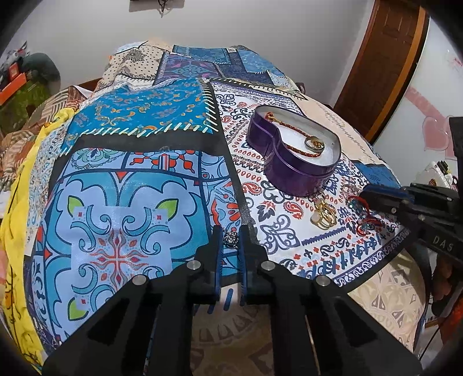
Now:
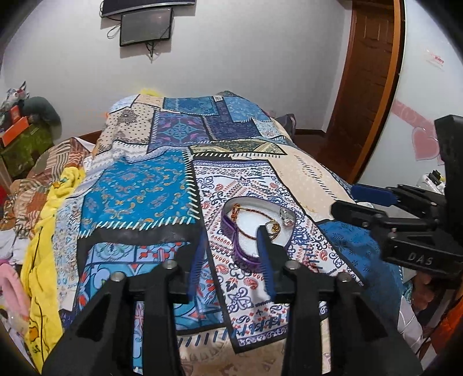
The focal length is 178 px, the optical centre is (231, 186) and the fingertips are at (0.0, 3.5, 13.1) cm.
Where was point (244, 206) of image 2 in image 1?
[278, 118]
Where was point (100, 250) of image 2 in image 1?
[77, 158]
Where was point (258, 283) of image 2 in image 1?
[302, 211]
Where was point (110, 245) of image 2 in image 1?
[92, 150]
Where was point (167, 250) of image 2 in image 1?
[174, 157]
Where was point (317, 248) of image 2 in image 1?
[359, 183]
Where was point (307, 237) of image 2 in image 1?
[346, 170]
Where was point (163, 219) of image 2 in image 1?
[172, 124]
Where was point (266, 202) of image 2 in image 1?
[304, 118]
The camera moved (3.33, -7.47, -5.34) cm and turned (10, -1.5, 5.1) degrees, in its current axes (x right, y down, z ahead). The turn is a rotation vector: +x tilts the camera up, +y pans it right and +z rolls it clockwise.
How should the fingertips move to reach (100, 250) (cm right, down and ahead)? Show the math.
Match in image 1: (77, 158)
Lens distortion: too large to triangulate
Estimated depth ≈ 16.9 cm
Right of the camera ≈ -16.7 cm
Down from the camera ≈ 8.2 cm
From the fingertips = (right, down, depth) - fingertips = (-16.7, 8.2, 16.9) - (0.0, 3.5, 13.1) = (-16.7, 4.7, 3.8) cm
Would the fingertips close on that exact spot? no
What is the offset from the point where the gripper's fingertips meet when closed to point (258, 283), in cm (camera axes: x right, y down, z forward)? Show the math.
Match in image 1: (302, 211)
Lens distortion: large, but it mostly cancels out here
Without the rotation = (302, 211) rotated by (-10, 1.5, -5.1) degrees = (314, 237)
Parallax in x = 314 - 258 = 56 px
Pixels from centre = 314 - 231 = 83 px
Depth = (focal length * move right - pixels from centre * move ahead) / parallax = (178 * 3.33 - 83 * (-5.34)) / 56 = (592.74 - (-443.22)) / 56 = 1035.96 / 56 = 18.5 cm
Right of the camera ≈ 3.1 cm
Down from the camera ≈ 11.4 cm
From the fingertips = (right, down, depth) - fingertips = (3.1, 11.4, 18.5) - (0.0, 3.5, 13.1) = (3.1, 7.9, 5.4) cm
Would the fingertips close on that exact spot? no
